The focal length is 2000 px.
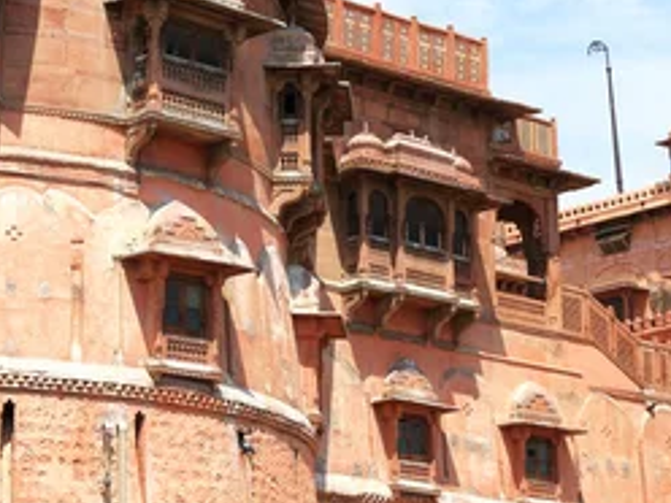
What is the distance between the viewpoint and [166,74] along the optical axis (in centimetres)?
2874

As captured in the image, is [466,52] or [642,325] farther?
[642,325]

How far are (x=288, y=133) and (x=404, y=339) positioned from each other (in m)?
6.18

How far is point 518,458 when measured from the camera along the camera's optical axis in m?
37.6

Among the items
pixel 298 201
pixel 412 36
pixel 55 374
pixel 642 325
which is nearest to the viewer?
pixel 55 374

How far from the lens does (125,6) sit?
28.8 metres

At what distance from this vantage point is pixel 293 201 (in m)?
31.4

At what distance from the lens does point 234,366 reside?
28.9m

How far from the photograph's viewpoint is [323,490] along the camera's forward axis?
33951 millimetres

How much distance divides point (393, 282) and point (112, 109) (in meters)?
8.74

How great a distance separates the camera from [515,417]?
123 feet

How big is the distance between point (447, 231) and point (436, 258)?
1.93 ft

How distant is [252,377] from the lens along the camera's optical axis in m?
29.3

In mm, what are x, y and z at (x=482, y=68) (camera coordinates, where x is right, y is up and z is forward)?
(2863, 3556, 39243)

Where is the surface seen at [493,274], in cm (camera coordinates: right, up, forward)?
(301, -43, 3871)

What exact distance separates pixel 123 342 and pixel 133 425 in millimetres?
1180

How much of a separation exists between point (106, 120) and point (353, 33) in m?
9.71

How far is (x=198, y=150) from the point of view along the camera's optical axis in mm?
29507

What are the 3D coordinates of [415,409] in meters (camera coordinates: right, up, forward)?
(1.39, -2.78, 35.75)

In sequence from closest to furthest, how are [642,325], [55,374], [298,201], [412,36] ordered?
1. [55,374]
2. [298,201]
3. [412,36]
4. [642,325]

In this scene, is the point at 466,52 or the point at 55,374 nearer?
the point at 55,374

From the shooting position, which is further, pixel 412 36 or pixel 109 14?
pixel 412 36

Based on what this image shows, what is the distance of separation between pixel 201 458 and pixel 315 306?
5.81 meters
